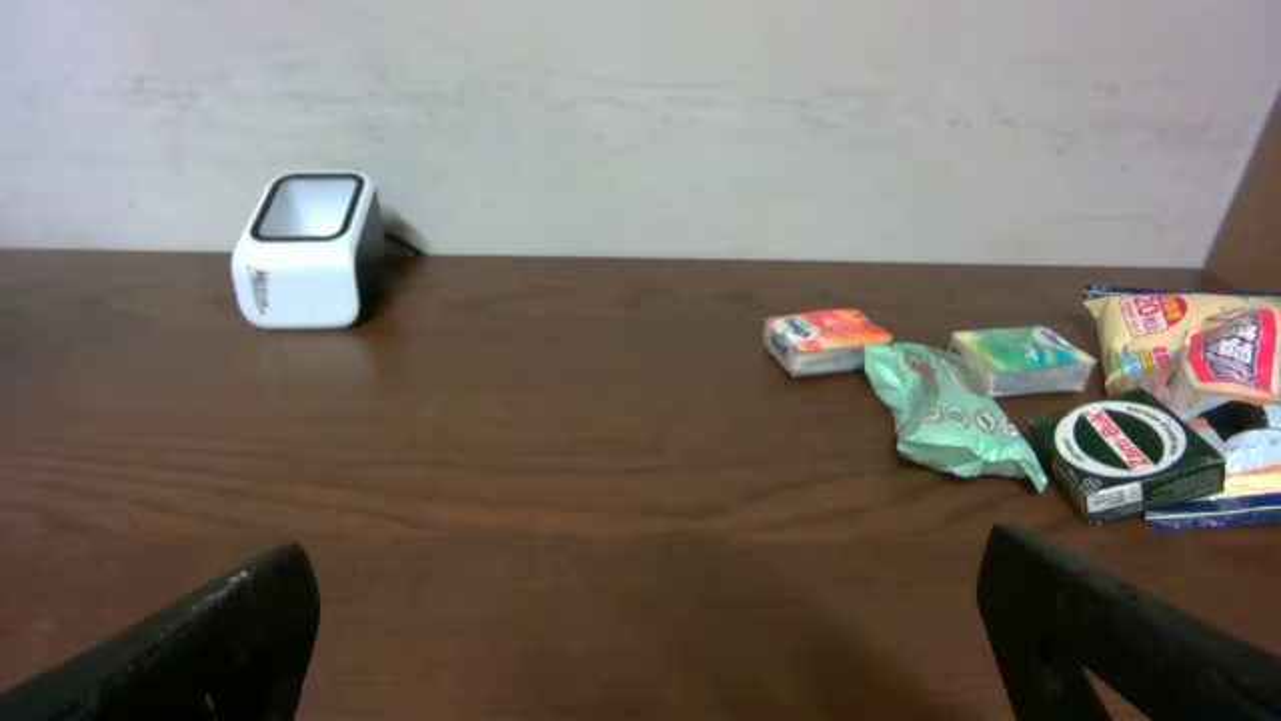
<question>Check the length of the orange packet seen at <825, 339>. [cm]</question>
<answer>Approximately 8.5 cm</answer>
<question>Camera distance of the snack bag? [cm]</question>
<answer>Approximately 40.0 cm</answer>
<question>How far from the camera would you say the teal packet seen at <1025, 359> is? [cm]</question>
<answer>Approximately 42.3 cm</answer>
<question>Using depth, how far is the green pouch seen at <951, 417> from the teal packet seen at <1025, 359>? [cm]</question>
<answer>Approximately 11.1 cm</answer>
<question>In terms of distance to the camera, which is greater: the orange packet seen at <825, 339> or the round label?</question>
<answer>The orange packet</answer>
